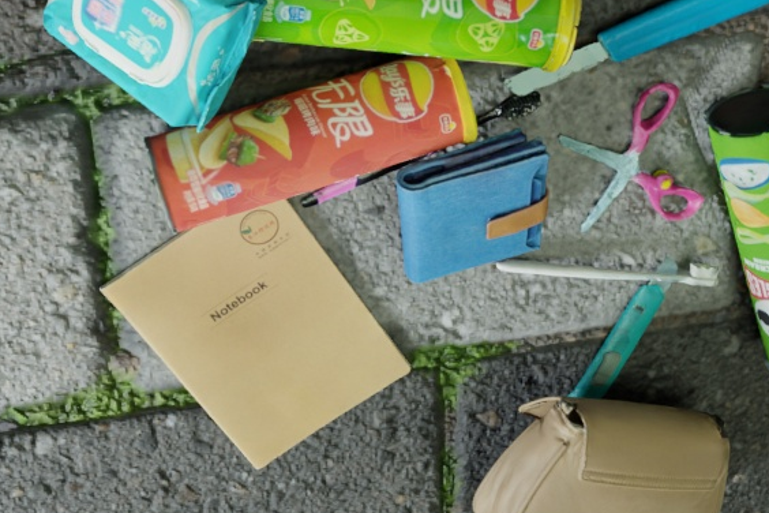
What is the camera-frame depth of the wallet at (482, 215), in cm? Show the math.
Opposite edges: (400, 225), (546, 184)
Real size across the view: about 10.7 cm
Size in pixels = sqrt((546 - 400)^2 + (225 - 184)^2) = 152 px
Focal length: about 1250 px
Depth = focal length * real size / size in pixels = 1250 * 10.7 / 152 = 88.0 cm
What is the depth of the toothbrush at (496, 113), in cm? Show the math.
Opposite edges: (299, 200), (539, 94)
Real size across the view: about 18.8 cm
Size in pixels = sqrt((539 - 299)^2 + (200 - 94)^2) = 262 px
Depth = focal length * real size / size in pixels = 1250 * 18.8 / 262 = 89.7 cm
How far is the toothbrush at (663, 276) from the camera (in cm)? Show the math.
Opposite edges: (496, 263), (718, 276)
Real size across the view: about 17.1 cm
Size in pixels = sqrt((718 - 496)^2 + (276 - 263)^2) = 222 px
Depth = focal length * real size / size in pixels = 1250 * 17.1 / 222 = 96.3 cm
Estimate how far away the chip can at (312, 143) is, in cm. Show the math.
Opposite edges: (160, 187), (468, 88)
Real size across the view: about 21.8 cm
Size in pixels = sqrt((468 - 160)^2 + (187 - 88)^2) = 324 px
Depth = focal length * real size / size in pixels = 1250 * 21.8 / 324 = 84.1 cm
